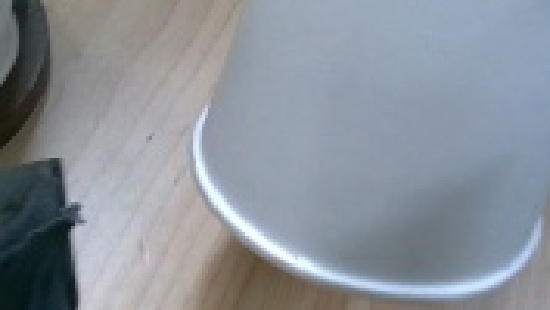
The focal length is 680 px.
Prompt: What is the depth value of the surface at (94, 48)?
Response: 23.8 cm.

Prompt: What is the depth value of the surface at (337, 184)?
Response: 14.3 cm.

Prompt: What is the depth value of the surface at (408, 246)?
Response: 14.7 cm.

Prompt: What is the depth value of the surface at (287, 175)?
Response: 14.8 cm.

Prompt: What is the depth value of the surface at (411, 292)?
Response: 15.1 cm.

Prompt: What is the depth value of the surface at (57, 13)?
Response: 24.3 cm.

